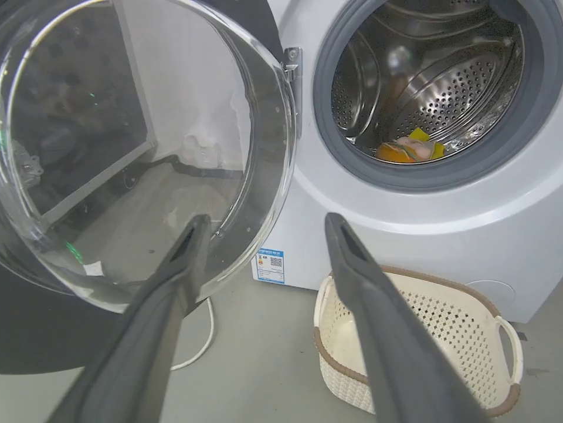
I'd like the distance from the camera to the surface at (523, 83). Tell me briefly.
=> Roughly 40.8 cm from the viewpoint.
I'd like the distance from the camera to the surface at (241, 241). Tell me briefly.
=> Roughly 33.7 cm from the viewpoint.
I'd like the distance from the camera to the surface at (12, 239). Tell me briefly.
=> Roughly 18.8 cm from the viewpoint.
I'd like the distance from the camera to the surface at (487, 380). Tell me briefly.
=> Roughly 46.6 cm from the viewpoint.
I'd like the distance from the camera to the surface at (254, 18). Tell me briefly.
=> Roughly 31.5 cm from the viewpoint.
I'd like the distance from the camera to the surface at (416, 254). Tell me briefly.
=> Roughly 57.0 cm from the viewpoint.
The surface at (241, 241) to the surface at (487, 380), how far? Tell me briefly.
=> Approximately 46.8 cm.
